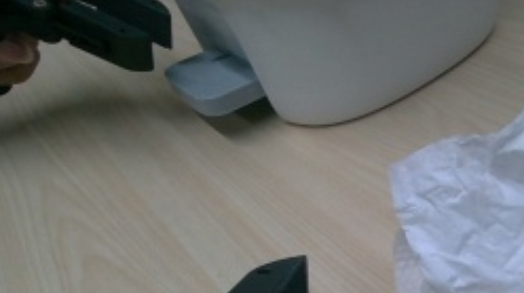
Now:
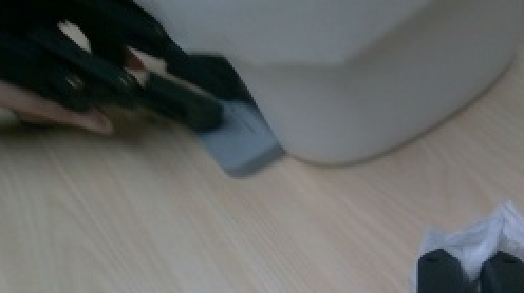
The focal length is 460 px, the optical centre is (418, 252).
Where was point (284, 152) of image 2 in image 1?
[278, 118]
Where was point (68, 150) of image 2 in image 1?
[65, 145]
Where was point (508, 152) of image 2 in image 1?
[501, 97]
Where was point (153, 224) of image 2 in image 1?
[149, 193]
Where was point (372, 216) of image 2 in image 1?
[372, 160]
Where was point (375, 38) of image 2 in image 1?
out of view
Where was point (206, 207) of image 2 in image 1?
[203, 173]
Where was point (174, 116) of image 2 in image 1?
moved
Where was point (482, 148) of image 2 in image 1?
[475, 96]
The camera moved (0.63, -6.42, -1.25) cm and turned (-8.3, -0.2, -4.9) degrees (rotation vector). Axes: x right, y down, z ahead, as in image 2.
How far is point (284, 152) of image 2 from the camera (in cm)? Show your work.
In image 1: (278, 118)
Lens distortion: small
With the camera's turn undone = (278, 118) rotated by (8.3, 0.2, 4.9) degrees = (287, 30)
Shift in y = 30 − 152 = -122 px
Pixels from centre = 30 − 252 = -222 px
Depth = (focal length × move down − pixels from centre × move ahead) ÷ shift = (460 × (-6.42) − (-222) × (-1.25)) ÷ (-122) = (-2953.2 − 277.5) ÷ (-122) = -3230.7 ÷ (-122) = 26.5 cm
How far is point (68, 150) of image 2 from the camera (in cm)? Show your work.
In image 1: (65, 145)
Lens distortion: small
With the camera's turn undone = (65, 145) rotated by (8.3, 0.2, 4.9) degrees = (63, 40)
Shift in y = 40 − 150 = -110 px
Pixels from centre = 40 − 252 = -212 px
Depth = (focal length × move down − pixels from centre × move ahead) ÷ shift = (460 × (-6.42) − (-212) × (-1.25)) ÷ (-110) = (-2953.2 − 265) ÷ (-110) = -3218.2 ÷ (-110) = 29.3 cm
